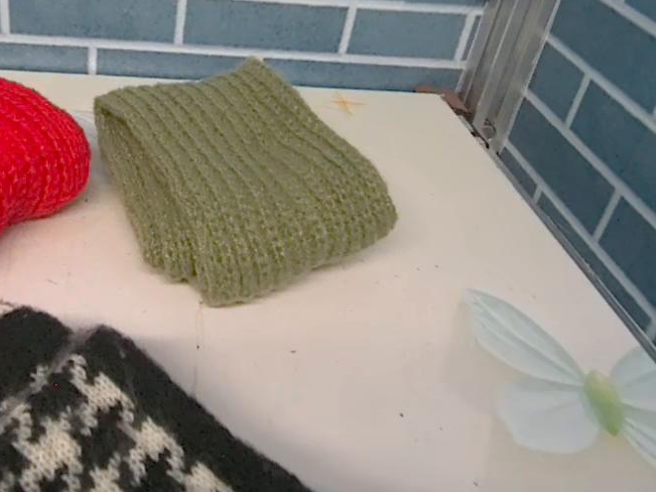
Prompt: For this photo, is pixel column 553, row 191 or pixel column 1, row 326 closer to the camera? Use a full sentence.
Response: From the camera's viewpoint, the closer of pixel column 553, row 191 and pixel column 1, row 326 is pixel column 1, row 326.

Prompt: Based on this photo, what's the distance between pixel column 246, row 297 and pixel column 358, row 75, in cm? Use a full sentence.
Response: The distance from pixel column 246, row 297 to pixel column 358, row 75 is 26.8 cm.

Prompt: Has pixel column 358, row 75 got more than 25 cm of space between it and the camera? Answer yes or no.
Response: Yes

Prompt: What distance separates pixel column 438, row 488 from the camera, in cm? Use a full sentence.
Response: From the look of it, pixel column 438, row 488 is 26.6 cm from the camera.

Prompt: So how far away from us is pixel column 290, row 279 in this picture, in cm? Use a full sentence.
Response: From the viewpoint of this photo, pixel column 290, row 279 is 30.0 cm away.

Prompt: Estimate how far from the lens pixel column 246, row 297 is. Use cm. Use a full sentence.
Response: Pixel column 246, row 297 has a depth from the camera of 29.8 cm.

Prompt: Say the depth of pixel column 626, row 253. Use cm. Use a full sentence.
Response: The distance between the camera and pixel column 626, row 253 comes out to 45.7 cm.

